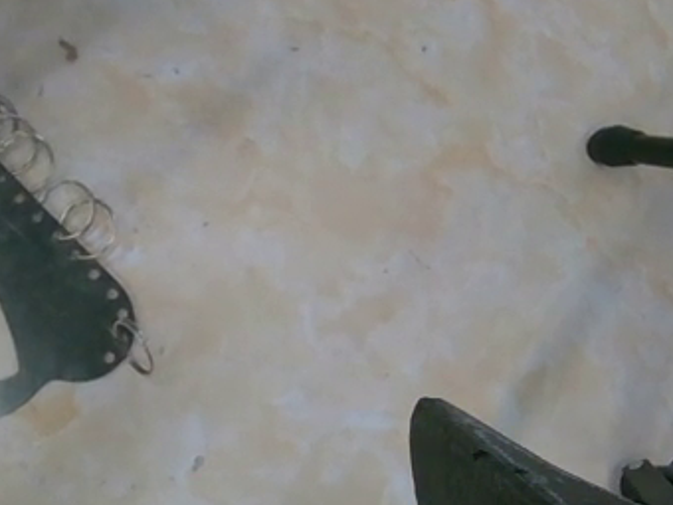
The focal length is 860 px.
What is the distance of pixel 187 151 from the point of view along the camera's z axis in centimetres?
34.6

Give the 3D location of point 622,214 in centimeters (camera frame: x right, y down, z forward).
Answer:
(13.0, -1.7, 42.5)

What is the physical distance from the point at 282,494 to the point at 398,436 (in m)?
0.055

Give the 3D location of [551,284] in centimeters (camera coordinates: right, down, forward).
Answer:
(9.3, 1.5, 39.9)

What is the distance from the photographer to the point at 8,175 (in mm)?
314

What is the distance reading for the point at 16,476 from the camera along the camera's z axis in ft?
0.944

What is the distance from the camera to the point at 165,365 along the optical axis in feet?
1.049

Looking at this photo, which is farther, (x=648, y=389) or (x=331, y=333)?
(x=648, y=389)

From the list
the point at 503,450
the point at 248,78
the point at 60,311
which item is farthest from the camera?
the point at 248,78

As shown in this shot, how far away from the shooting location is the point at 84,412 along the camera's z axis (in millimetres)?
303

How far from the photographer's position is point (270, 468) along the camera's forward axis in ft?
1.070

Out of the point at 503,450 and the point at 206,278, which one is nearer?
the point at 503,450

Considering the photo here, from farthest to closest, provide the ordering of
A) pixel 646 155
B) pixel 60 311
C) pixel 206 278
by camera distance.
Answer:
pixel 646 155 > pixel 206 278 > pixel 60 311

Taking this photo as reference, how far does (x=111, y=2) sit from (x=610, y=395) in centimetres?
27.4

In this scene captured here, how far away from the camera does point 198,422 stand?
1.048 feet

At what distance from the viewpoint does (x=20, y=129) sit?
32.1 centimetres

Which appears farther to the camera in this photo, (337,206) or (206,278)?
(337,206)

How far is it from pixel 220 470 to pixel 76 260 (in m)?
0.097

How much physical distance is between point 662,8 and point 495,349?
0.210 metres

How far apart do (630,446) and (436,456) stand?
28.6 cm

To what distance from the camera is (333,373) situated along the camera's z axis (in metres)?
0.347

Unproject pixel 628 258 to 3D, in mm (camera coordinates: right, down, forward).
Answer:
(132, 4, 420)
